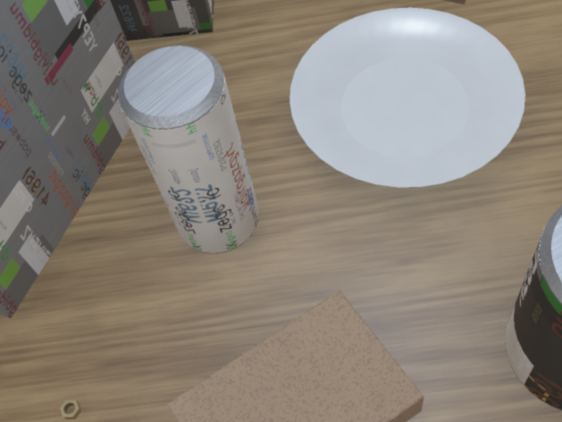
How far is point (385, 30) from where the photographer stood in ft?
1.72

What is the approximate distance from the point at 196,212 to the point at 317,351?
10.2 cm

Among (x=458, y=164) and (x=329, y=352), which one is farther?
(x=458, y=164)

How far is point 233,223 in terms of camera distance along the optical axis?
43.2 cm

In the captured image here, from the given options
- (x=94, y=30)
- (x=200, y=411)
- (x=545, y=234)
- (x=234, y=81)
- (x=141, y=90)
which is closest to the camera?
(x=545, y=234)

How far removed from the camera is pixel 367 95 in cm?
50.6

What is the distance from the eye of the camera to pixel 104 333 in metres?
0.44

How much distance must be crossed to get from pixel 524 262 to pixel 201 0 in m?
0.29

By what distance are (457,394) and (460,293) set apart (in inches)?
2.36

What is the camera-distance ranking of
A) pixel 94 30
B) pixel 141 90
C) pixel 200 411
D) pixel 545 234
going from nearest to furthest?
pixel 545 234, pixel 141 90, pixel 200 411, pixel 94 30

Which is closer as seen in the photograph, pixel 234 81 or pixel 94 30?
pixel 94 30

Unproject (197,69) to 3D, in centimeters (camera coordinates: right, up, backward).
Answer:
(-4.1, 6.9, -36.0)

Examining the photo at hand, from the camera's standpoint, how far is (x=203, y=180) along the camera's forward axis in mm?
387

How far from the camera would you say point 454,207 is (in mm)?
457

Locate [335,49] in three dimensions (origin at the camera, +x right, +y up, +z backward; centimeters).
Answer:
(3.8, 11.4, -51.7)

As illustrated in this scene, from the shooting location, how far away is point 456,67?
507 mm

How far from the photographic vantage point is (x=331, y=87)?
1.667ft

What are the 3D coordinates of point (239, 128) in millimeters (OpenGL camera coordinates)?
(-28, 57, -509)

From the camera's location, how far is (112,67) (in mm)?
476

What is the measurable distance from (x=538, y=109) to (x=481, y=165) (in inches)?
2.99

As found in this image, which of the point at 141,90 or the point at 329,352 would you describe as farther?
the point at 329,352

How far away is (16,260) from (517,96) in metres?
0.33

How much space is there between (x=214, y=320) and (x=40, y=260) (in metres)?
0.12
